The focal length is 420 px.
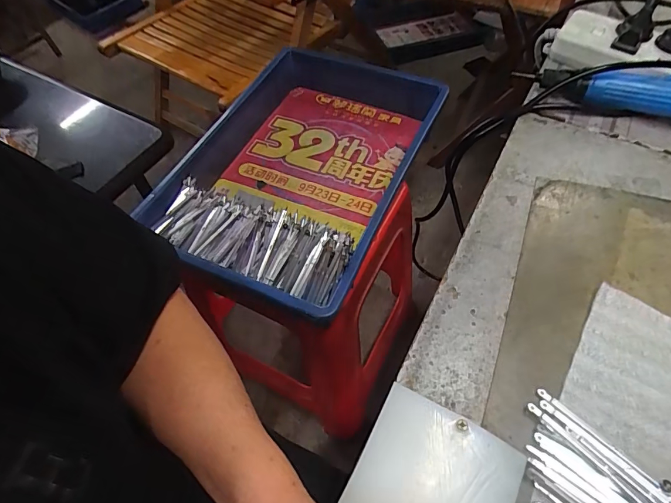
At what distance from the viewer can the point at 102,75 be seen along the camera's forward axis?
1333mm

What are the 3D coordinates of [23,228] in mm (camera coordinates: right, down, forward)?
(-190, -14, 254)

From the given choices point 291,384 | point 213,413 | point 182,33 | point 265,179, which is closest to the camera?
point 213,413

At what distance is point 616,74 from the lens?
1.271 ft

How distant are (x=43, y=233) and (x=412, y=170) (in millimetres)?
1074

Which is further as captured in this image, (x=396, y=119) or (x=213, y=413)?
(x=396, y=119)

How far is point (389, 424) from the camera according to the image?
0.28m

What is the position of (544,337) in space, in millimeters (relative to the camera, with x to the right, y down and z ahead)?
(155, 64, 310)

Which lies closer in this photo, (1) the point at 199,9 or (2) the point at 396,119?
(2) the point at 396,119

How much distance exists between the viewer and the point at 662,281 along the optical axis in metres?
0.33

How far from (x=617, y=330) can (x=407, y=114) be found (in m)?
0.49

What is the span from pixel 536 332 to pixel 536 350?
0.01m

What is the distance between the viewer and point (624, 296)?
0.31m

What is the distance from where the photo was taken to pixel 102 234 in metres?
0.28

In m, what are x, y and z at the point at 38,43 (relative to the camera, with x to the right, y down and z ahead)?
(-0.996, -0.699, 1.398)

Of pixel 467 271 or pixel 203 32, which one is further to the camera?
pixel 203 32

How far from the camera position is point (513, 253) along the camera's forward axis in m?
0.35

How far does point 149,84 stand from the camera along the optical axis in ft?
4.01

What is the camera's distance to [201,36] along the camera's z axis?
3.341ft

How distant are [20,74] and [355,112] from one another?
546 mm

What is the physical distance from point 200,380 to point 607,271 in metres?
0.32

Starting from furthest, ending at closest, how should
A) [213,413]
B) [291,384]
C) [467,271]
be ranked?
[291,384] > [467,271] > [213,413]

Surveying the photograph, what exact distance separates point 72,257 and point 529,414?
1.037 feet
